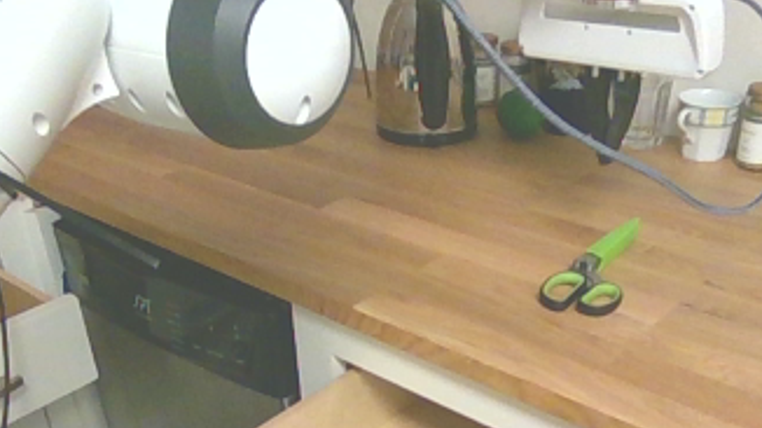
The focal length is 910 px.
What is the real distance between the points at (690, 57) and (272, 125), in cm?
49.4
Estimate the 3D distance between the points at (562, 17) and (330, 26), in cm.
48.2
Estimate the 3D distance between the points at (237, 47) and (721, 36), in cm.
53.1
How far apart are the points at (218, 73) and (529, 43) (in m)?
0.545
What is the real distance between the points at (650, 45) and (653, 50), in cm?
0.5
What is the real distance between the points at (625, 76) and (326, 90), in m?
0.484
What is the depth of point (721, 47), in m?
0.799
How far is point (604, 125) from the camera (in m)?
0.891
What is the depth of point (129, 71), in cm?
45.3
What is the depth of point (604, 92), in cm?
87.5
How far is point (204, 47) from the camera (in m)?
0.416
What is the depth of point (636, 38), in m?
0.823
